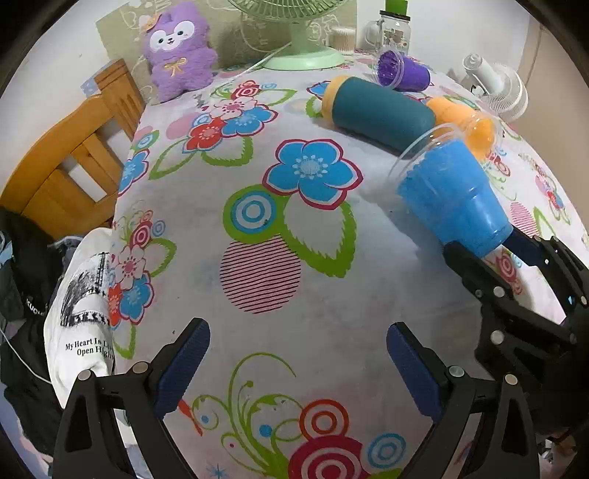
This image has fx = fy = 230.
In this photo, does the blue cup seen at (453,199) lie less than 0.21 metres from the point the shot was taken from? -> Yes
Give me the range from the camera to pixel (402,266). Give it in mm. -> Maybe 150 millimetres.
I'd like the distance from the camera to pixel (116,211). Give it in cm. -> 19.8 centimetres.
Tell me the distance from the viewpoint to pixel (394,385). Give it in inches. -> Estimated at 4.6 inches.
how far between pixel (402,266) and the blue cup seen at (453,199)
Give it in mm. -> About 62 millimetres.
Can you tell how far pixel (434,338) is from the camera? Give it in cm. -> 12.6 centimetres, roughly.
